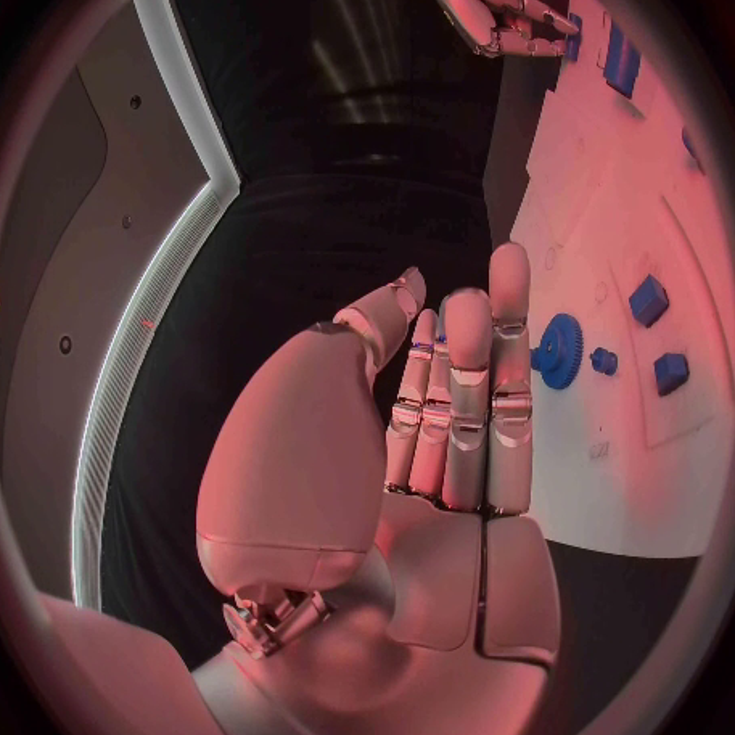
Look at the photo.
- how about the blue gear at pixel (558, 349), is it farther than 40 cm from the camera
Reply YES or NO.
- NO.
- Pixel (547, 343) closer than pixel (365, 238)? Reply YES or NO.
- YES.
- What depth would a depth sensor at the camera report for pixel (303, 306), in centimetres? Tell me briefly.
- Close to 78.9 cm.
- Let me know the depth of pixel (203, 205). (Unit: centimetres) Tell me briefly.
- About 116.6 cm.
- How much distance separates the camera from pixel (298, 126), in centimetres? Tell me briefly.
- Approximately 99.8 cm.
- Estimate the real-world distance between the blue gear at pixel (558, 349) and pixel (303, 306). (Unit: centimetres) Tell me briefly.
- Around 78.1 cm.
